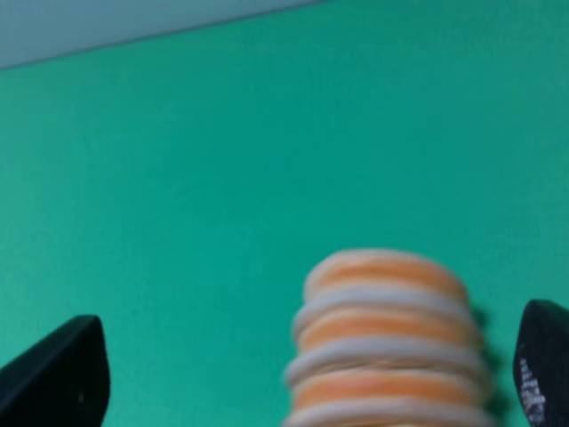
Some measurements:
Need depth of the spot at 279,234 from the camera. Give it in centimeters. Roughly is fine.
Somewhere near 26 centimeters.

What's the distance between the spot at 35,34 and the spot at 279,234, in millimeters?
About 251 millimeters, straight-line.

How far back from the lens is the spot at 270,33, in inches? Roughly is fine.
The camera is 14 inches from the spot at 270,33.

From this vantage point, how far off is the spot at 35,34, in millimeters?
Close to 382 millimeters.

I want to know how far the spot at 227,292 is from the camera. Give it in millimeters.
Maybe 246 millimeters.

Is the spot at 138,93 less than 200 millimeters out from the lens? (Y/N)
N.

